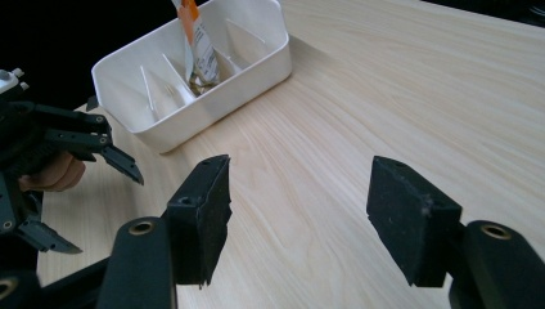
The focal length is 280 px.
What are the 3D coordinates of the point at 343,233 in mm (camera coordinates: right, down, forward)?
(59, 64, 226)

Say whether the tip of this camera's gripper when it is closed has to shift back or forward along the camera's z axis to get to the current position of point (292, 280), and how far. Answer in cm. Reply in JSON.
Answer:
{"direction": "forward", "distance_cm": 10.3}

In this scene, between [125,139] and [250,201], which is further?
[125,139]

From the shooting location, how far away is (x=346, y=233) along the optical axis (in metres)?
0.225

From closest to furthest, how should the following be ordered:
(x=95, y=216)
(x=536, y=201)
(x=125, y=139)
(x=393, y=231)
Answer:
(x=393, y=231) < (x=536, y=201) < (x=95, y=216) < (x=125, y=139)

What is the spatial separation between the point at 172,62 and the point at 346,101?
0.863ft

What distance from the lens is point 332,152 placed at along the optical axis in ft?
0.921

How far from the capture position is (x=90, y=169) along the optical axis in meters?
0.384

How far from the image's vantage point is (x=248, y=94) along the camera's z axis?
0.357 meters

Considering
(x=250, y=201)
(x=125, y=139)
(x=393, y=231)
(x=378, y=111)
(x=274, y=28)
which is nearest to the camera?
(x=393, y=231)

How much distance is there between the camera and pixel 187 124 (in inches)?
13.21

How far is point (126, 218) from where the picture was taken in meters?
0.307

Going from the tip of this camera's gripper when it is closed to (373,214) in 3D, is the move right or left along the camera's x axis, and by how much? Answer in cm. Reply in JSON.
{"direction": "right", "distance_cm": 2.7}

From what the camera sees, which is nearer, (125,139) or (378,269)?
(378,269)

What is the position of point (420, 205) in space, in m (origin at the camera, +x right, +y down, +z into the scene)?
(0.038, 0.013, 0.071)

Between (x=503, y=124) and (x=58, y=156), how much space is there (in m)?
0.408

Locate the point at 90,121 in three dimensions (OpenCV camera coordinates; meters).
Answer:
(-0.161, -0.030, 0.246)

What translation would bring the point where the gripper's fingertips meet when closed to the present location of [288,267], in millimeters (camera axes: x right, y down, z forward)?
(5, 81, 110)

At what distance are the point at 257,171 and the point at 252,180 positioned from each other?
1.2 cm

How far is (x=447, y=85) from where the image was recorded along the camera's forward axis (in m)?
0.291

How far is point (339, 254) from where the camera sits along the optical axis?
216 millimetres

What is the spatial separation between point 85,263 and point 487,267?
340mm

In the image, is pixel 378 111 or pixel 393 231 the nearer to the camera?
pixel 393 231

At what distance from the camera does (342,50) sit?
0.389m

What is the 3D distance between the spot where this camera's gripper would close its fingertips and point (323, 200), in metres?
0.147

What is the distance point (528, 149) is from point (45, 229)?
0.383 meters

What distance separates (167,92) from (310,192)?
296 mm
